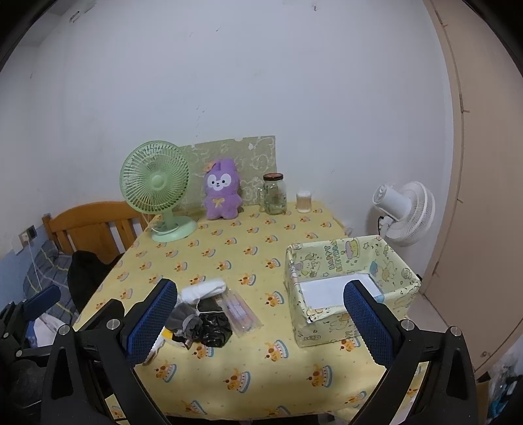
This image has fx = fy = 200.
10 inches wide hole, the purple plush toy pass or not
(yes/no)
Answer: Yes.
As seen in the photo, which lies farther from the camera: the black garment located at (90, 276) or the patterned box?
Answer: The black garment.
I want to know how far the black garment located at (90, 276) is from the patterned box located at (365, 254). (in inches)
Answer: 42.2 inches.
